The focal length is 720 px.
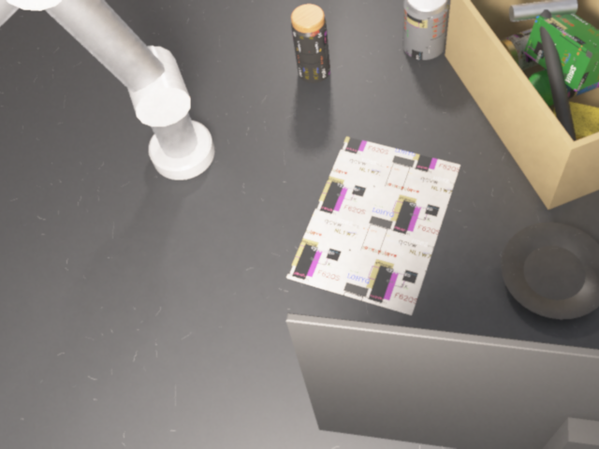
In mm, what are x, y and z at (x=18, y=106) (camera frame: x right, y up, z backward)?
(-540, 228, -1415)

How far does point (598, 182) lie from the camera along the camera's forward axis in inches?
46.15

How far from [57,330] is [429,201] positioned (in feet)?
2.100

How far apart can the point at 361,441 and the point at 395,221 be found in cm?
36.9

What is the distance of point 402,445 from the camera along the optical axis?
3.347 feet

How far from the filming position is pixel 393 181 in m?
1.243

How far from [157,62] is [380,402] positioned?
61.6cm

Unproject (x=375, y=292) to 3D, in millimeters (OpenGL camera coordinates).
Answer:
(121, -108, -1143)

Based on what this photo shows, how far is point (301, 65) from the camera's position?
133.3 cm

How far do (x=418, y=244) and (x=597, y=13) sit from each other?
0.545m

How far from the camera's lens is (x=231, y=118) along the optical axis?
4.427ft

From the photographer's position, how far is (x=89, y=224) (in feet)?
4.139

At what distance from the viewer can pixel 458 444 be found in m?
0.920

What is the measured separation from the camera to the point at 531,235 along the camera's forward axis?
1.151m

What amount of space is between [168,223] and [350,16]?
0.567 metres

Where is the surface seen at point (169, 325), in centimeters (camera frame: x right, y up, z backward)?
(-20.4, -16.0, -115.1)

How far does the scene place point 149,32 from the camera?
1.483 meters

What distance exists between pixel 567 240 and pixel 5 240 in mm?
942
